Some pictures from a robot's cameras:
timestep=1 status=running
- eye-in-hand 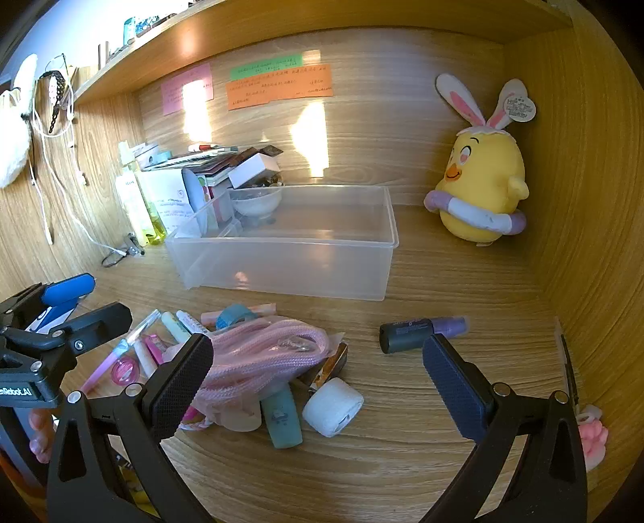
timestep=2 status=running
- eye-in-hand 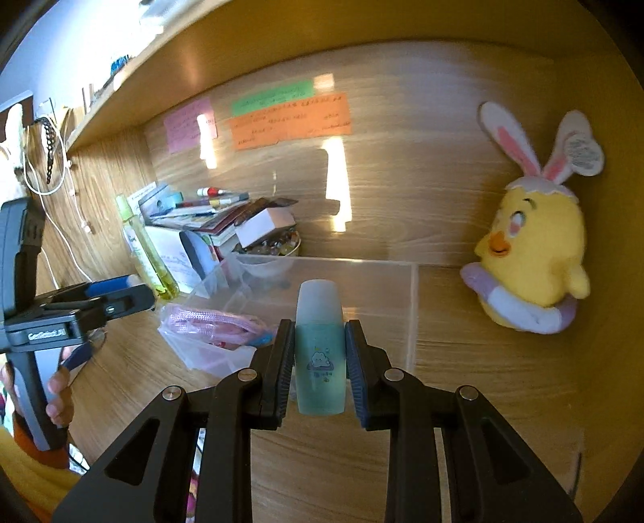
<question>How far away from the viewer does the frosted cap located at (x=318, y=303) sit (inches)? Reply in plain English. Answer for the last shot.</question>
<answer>4.8 inches, roughly.</answer>
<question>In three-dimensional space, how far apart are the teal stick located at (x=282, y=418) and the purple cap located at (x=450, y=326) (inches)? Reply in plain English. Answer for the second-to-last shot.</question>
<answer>Somewhere around 6.3 inches.</answer>
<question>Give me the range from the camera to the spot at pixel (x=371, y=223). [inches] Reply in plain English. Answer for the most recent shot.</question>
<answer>Looks like 14.7 inches.</answer>
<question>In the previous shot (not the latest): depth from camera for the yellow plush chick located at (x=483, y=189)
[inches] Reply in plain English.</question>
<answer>Maybe 9.9 inches.</answer>
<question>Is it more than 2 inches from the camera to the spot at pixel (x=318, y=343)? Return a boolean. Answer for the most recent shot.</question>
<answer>True</answer>
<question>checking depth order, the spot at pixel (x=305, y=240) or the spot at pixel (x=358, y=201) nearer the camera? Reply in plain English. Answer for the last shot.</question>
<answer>The spot at pixel (x=358, y=201), it seems.</answer>
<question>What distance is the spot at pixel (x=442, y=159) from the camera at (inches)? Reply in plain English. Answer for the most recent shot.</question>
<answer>I'd say 11.0 inches.</answer>
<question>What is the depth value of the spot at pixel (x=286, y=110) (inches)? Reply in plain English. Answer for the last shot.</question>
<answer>12.3 inches or so.</answer>
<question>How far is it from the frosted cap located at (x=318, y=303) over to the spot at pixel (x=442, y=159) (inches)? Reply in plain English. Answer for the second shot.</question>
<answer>The distance is about 10.9 inches.</answer>
